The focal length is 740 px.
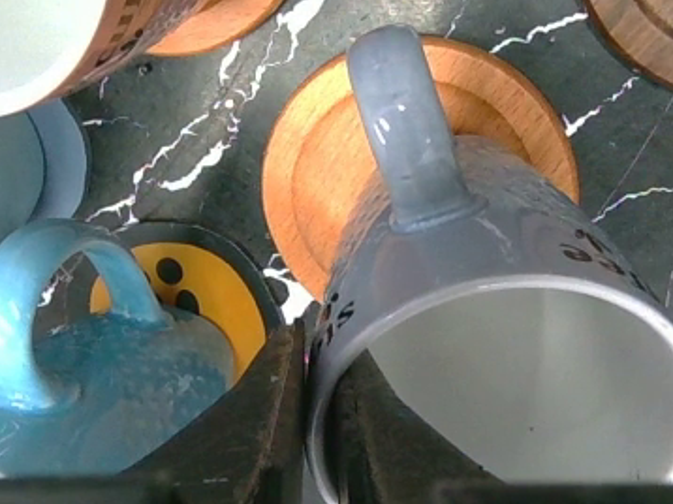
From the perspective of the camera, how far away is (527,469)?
0.157 m

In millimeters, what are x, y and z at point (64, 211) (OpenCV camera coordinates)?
(-90, -13, 244)

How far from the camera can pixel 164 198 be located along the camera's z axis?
0.237 metres

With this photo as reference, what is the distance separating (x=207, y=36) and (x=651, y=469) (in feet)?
0.505

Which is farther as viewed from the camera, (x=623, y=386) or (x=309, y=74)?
(x=309, y=74)

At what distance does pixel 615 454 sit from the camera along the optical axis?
0.144 meters

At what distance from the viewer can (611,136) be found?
0.196 m

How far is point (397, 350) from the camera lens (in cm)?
17.3

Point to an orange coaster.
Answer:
[318, 172]

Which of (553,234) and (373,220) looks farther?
(373,220)

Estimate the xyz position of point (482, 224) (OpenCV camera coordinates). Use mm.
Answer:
(25, -5, 125)

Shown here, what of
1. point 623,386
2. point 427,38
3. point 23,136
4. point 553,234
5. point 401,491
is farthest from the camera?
point 23,136

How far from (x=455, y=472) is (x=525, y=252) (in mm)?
46

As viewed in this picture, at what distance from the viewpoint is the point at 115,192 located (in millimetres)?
241

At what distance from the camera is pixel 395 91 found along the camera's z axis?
11.8 cm

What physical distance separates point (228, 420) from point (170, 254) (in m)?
0.152

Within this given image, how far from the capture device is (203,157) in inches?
8.96

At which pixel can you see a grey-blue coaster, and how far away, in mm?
(61, 164), 237 mm

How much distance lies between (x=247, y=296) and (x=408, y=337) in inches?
3.20
